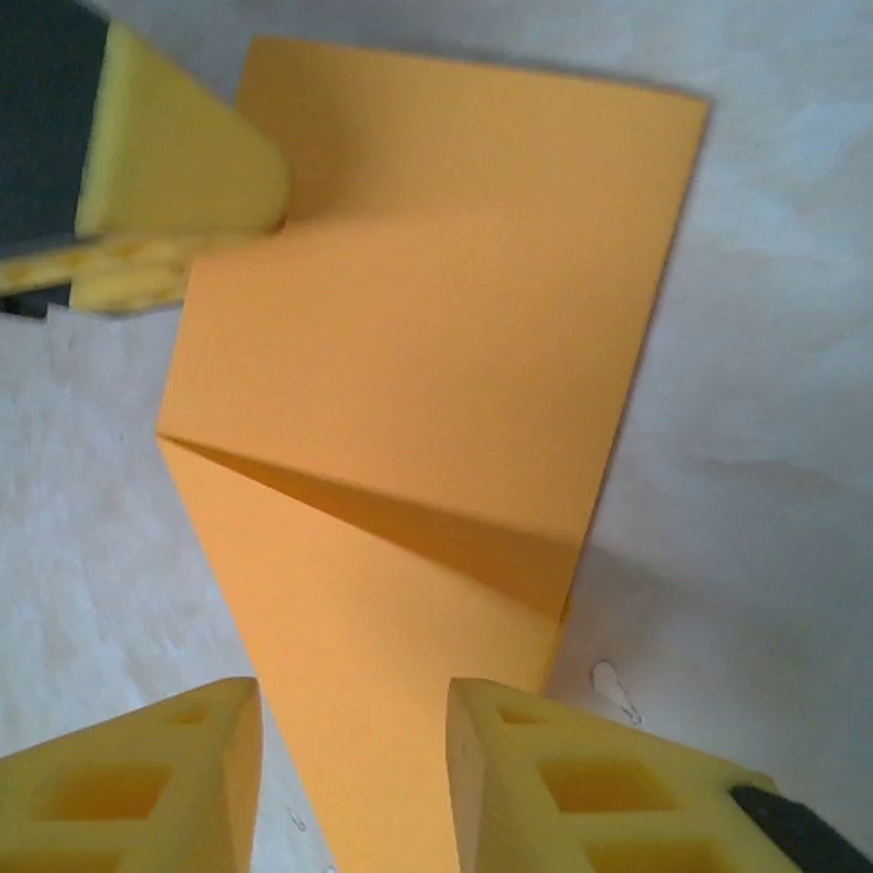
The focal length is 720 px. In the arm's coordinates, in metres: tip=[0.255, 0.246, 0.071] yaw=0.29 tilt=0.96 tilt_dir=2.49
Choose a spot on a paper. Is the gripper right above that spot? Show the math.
Paper: pixel (442, 364)
Spot straight below the gripper: (552, 691)
Gap right in the image ~ -0.010 m
Gap up in the image ~ 0.065 m
Image right, in the arm's axes = (cos(yaw), sin(yaw)) = (cos(0.29), sin(0.29)) = (0.958, 0.286)
Image up, in the arm's axes = (-sin(yaw), cos(yaw)) = (-0.286, 0.958)
Move = gap right * image right + gap up * image up = -0.010 * (0.958, 0.286) + 0.065 * (-0.286, 0.958) = (-0.028, 0.059) m
New position = tip + move = (0.255, 0.246) + (-0.028, 0.059) = (0.227, 0.305) m
Length of the move = sqrt((-0.028)**2 + 0.059**2) = 0.065 m
Lined up (within 0.02 m)? 0.065 >= 0.02, so no
